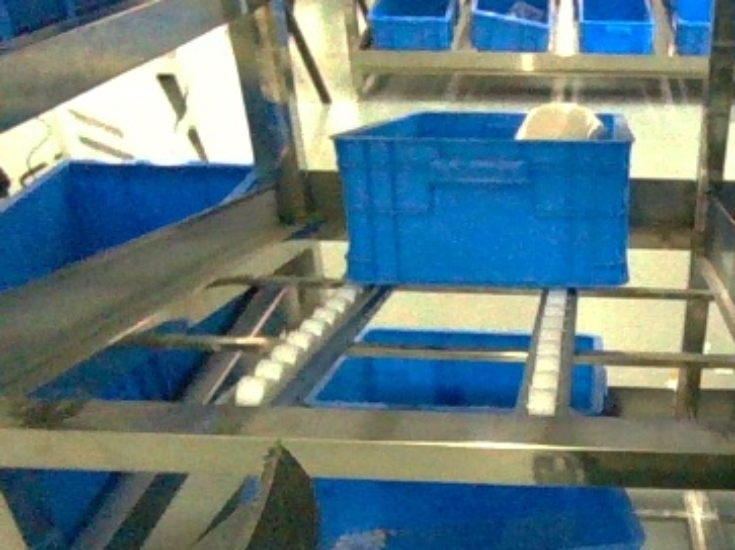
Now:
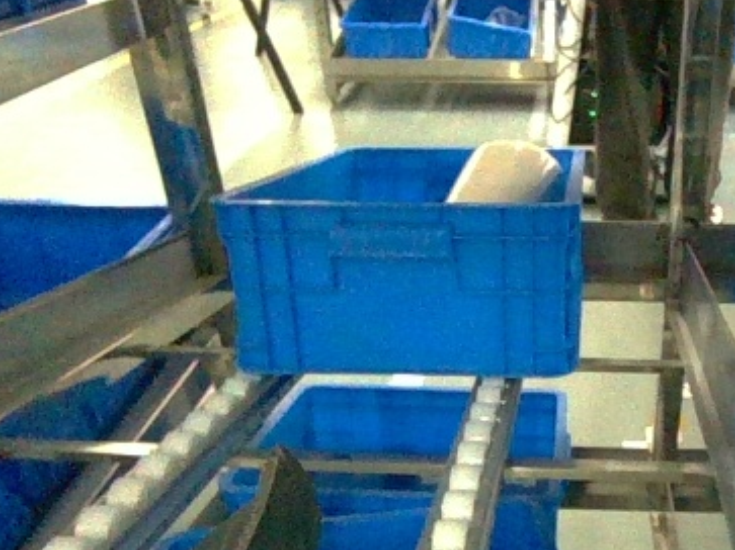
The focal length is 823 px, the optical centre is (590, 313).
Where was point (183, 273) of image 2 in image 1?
[269, 221]
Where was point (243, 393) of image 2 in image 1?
[352, 299]
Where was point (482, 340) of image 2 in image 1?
[551, 255]
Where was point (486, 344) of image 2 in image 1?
[554, 259]
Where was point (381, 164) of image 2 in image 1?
[445, 126]
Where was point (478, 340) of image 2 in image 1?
[548, 255]
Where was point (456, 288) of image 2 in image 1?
[530, 211]
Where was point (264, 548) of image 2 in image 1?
on the gripper
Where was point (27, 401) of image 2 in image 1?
[171, 306]
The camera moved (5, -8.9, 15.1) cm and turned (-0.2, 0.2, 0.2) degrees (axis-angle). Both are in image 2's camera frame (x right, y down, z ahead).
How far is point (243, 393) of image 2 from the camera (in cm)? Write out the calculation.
Same point in image 1: (352, 299)
Lens distortion: small
With the camera's turn undone = (352, 299) rotated by (0.2, -0.2, -0.2) degrees = (349, 297)
Disparity in x = 349 − 243 = 106 px
Pixels from centre = 349 − 590 = -241 px
Depth = (focal length × move right − pixels from centre × move ahead) ÷ disparity = (823 × 5 − (-241) × 15.1) ÷ 106 = (4115 − (-3639.1)) ÷ 106 = 7754.1 ÷ 106 = 73.2 cm
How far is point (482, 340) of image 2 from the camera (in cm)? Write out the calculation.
Same point in image 1: (551, 255)
Lens distortion: small
With the camera's turn undone = (551, 255) rotated by (0.2, -0.2, -0.2) degrees = (548, 252)
Disparity in y = 252 − 340 = -88 px
Pixels from centre = 252 − 313 = -61 px
Depth = (focal length × move down − pixels from centre × move ahead) ÷ disparity = (823 × (-8.9) − (-61) × 15.1) ÷ (-88) = (-7324.7 − (-921.1)) ÷ (-88) = -6403.6 ÷ (-88) = 72.8 cm
